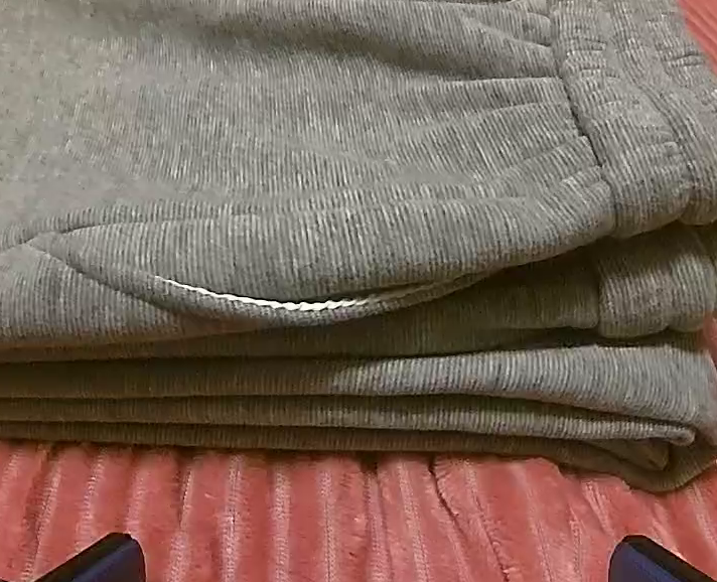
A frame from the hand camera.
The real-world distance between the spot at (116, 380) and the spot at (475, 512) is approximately 9.1cm.
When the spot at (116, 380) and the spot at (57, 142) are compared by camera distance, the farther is the spot at (57, 142).
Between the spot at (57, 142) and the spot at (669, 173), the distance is 17.8cm.
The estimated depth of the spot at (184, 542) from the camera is 16.8cm.
